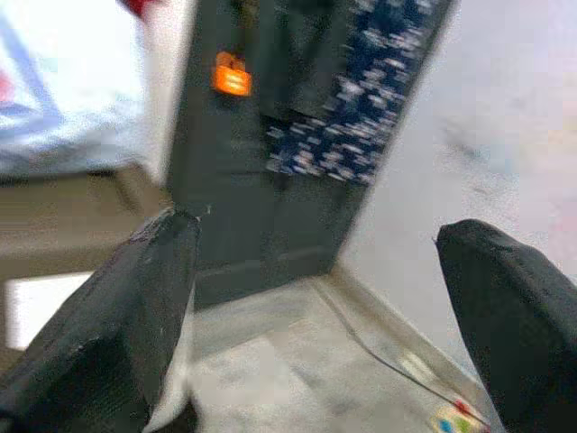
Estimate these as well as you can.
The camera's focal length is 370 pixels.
What distance is the point at (59, 316) from the camera at? Report lengths in m.
0.062 m.
I'm wondering how far the point at (372, 100) is from the dark door at (261, 153). Report lengths in m.
0.338 m.
Measure the point at (59, 316) to the point at (169, 257), straight line. Report lengths in m.
0.022 m.
What is the range offset of the dark door at (261, 153) behind the point at (90, 161)? Report lengths in m.
0.609 m.
Which of these is closer to the viewer: the point at (358, 149) or the point at (89, 289)?
The point at (89, 289).
Calculate the distance from the point at (89, 289) to the point at (358, 149). Report lengths in m.
1.029 m.
Find the real distance, not the image one, between the point at (249, 420) and the point at (90, 161). Report lengths in m.
0.779 m.
Give me the range from the camera to the point at (372, 100). Report lengths in m.
0.992 m.
